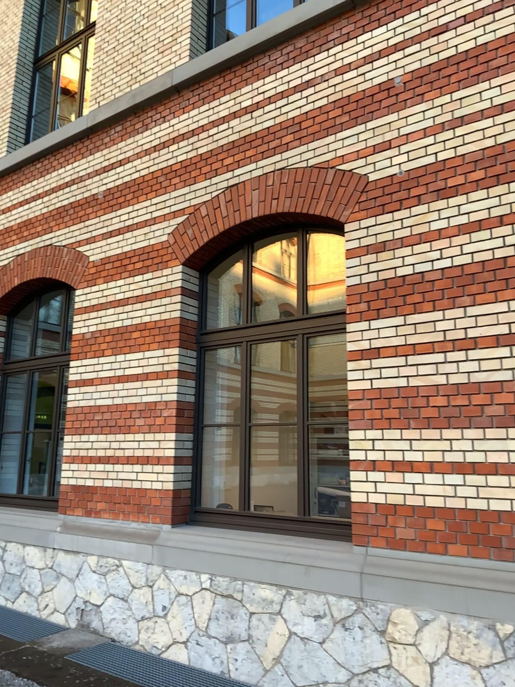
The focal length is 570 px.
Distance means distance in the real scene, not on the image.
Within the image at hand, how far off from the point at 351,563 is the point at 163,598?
1708 mm

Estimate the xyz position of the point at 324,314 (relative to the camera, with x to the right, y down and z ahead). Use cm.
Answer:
(56, -18, 466)

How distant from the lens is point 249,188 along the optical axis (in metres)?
4.97

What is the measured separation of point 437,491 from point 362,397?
2.61 feet

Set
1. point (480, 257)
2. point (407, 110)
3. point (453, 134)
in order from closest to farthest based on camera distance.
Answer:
point (480, 257) < point (453, 134) < point (407, 110)

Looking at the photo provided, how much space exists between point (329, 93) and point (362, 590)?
12.4ft

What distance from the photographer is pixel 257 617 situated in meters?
4.11

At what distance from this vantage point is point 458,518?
3.51 meters

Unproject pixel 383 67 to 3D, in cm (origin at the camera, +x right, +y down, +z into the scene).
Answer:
(99, -209, 443)

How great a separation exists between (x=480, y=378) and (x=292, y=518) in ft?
6.38

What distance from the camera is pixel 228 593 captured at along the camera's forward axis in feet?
14.1

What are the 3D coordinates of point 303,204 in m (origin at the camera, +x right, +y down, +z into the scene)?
(0.38, -1.07, 4.64)

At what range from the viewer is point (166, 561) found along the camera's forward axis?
4648mm

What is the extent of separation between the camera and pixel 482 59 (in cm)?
391

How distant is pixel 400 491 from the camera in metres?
3.76

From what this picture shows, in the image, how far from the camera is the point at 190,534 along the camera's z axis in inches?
183

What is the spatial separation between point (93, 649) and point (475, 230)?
13.8 feet

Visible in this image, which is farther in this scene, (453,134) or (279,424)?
(279,424)

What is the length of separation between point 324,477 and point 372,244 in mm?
1820

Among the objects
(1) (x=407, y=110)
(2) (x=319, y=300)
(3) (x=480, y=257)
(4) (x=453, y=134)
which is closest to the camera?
(3) (x=480, y=257)

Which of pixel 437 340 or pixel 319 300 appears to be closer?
pixel 437 340

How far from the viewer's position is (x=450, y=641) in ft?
10.9

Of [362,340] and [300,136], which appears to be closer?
[362,340]
